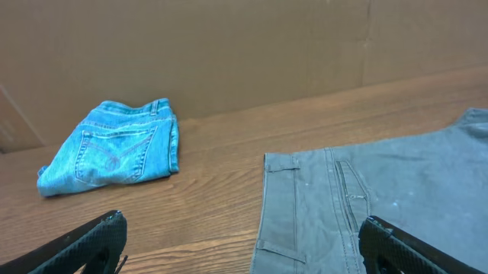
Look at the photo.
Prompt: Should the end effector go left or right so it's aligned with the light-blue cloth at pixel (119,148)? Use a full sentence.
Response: Relative to the end effector, the light-blue cloth at pixel (119,148) falls on the left.

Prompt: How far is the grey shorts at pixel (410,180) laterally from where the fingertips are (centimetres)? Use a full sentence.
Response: Relative to the jaws, the side-to-side position of the grey shorts is 22.5 cm right.

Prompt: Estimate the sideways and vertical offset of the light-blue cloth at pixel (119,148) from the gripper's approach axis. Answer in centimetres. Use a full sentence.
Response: In the gripper's own frame, pointing the fingers straight at the light-blue cloth at pixel (119,148) calls for a shift of 23.1 cm left and 14.5 cm down.

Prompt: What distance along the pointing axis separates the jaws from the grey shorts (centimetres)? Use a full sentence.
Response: Ignoring sideways offset, the grey shorts are ahead of the fingertips along the gripper's pointing direction by 20.5 cm.

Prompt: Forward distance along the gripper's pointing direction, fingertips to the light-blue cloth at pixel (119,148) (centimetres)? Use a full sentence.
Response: The along-axis distance from the fingertips to the light-blue cloth at pixel (119,148) works out to 32.5 cm.

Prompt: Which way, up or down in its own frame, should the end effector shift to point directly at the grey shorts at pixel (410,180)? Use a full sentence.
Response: To aim directly at the grey shorts at pixel (410,180), the end effector must shift, in its own frame, down.

